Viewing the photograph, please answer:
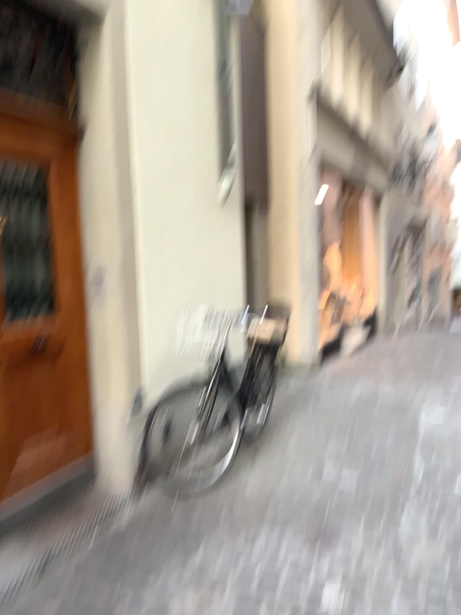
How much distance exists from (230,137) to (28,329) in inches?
100

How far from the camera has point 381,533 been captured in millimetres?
2803

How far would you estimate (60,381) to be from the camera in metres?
3.06

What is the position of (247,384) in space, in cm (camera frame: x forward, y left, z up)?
(441, -14, -68)

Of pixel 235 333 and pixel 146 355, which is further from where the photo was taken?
pixel 235 333

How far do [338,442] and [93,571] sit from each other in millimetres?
2251

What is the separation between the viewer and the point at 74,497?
3.07 m

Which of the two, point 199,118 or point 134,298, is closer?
point 134,298

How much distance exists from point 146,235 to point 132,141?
59cm

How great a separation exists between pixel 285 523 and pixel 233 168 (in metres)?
2.97

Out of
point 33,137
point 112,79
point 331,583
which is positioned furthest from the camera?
point 112,79

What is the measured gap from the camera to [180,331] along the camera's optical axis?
3.60 m

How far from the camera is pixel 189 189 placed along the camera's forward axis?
3.86m

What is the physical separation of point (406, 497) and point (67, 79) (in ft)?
10.7

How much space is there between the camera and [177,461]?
3.75 metres

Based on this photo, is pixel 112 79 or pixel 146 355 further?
pixel 146 355

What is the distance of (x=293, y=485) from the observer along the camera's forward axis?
341 centimetres

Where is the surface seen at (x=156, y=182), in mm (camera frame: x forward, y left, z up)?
(3428, 503, 821)

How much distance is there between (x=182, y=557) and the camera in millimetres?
2578

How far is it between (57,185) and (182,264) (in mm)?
1079

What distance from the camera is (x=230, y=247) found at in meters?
4.59

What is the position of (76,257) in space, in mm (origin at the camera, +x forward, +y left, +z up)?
(3137, 944, 297)

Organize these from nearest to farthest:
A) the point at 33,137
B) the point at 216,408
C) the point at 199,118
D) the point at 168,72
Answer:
the point at 33,137
the point at 168,72
the point at 199,118
the point at 216,408
